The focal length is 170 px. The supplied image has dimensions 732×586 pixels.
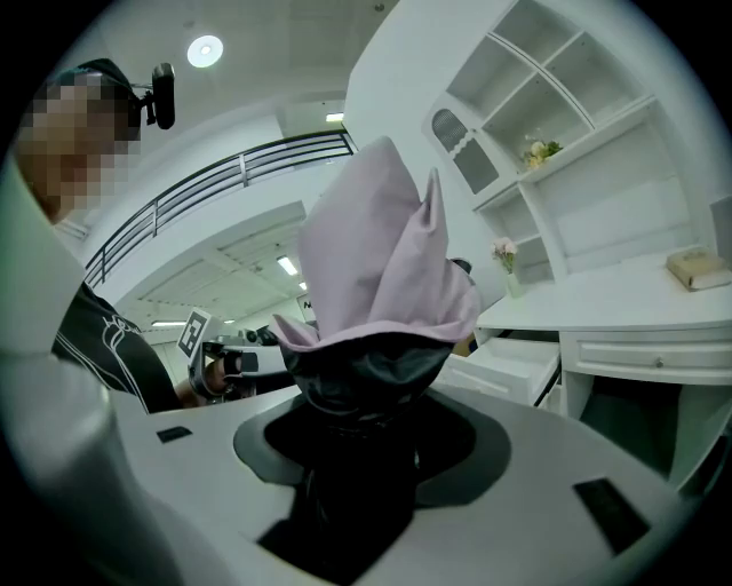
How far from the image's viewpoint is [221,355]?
0.160 m

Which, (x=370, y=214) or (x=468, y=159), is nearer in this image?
(x=370, y=214)

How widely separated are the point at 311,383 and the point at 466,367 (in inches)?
24.94

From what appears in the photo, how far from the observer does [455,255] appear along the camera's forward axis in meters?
1.462

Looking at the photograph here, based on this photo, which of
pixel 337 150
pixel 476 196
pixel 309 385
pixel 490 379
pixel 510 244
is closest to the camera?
pixel 309 385

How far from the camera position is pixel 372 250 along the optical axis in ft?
0.236

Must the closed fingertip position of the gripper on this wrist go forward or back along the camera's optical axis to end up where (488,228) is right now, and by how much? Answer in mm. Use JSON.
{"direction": "forward", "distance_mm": 730}

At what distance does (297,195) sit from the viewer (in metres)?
1.815

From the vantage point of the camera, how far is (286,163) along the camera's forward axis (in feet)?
6.745

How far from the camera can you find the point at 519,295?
0.713 meters

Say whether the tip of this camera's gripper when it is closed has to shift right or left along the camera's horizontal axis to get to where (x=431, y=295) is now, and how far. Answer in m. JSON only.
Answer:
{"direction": "right", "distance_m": 0.034}

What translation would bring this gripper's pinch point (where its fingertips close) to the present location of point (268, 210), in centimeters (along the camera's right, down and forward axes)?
(-114.5, -103.0, 161.6)

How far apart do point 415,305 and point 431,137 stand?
1.332m

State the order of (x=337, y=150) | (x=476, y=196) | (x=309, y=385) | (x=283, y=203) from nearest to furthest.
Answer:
(x=309, y=385) → (x=476, y=196) → (x=283, y=203) → (x=337, y=150)

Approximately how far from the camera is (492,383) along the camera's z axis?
425mm

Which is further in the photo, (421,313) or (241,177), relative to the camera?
(241,177)

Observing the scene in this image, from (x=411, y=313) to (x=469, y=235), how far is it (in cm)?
150.1

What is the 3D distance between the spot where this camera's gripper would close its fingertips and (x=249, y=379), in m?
0.135

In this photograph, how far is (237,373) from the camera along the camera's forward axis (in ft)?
0.495

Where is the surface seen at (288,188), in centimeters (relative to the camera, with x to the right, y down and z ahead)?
(-95.1, -128.1, 178.6)

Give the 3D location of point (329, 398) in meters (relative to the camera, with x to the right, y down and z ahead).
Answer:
(-0.015, 0.041, 0.060)

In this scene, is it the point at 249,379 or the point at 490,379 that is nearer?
the point at 249,379

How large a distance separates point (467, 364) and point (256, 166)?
10.565ft

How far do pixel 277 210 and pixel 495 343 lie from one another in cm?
239.3

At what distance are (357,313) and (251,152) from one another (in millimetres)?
3362

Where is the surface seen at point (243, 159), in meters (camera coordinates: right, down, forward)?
(-1.876, -2.030, 1.861)

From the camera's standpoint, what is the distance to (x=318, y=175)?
6.189 ft
